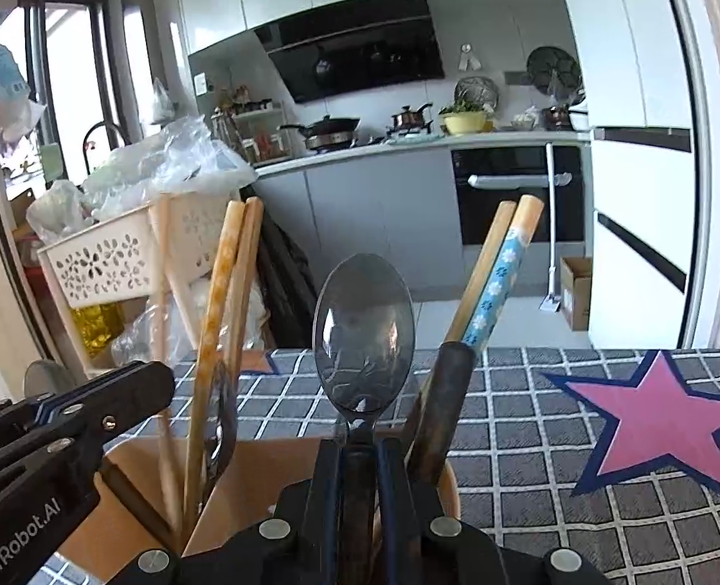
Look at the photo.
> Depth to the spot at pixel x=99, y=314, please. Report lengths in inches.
33.6
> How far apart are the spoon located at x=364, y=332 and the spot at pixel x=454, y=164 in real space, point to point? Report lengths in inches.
66.4
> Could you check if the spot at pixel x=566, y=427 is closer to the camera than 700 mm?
yes
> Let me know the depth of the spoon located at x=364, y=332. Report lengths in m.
0.135
